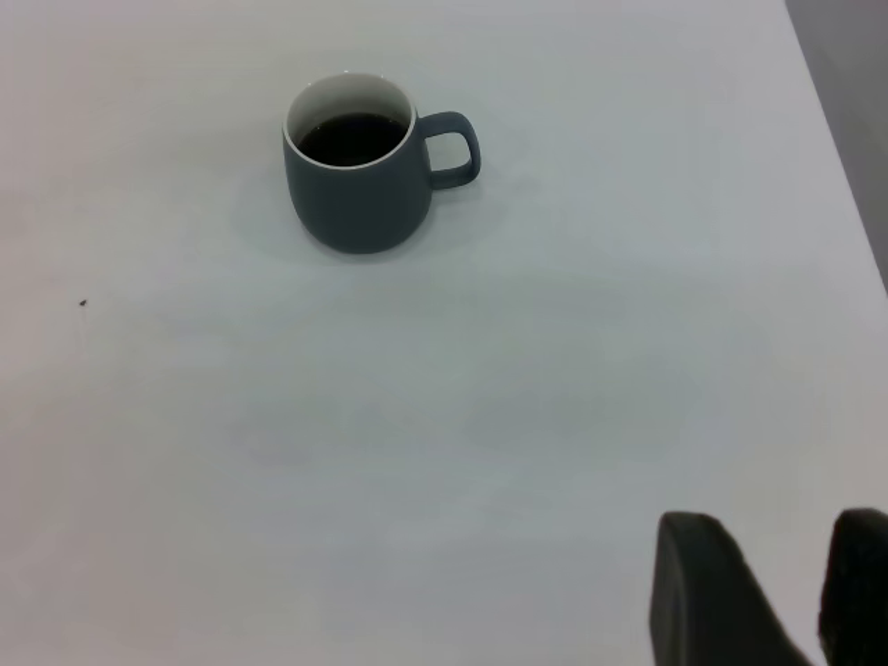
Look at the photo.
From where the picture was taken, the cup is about 515 mm away.
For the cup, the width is 103 mm.
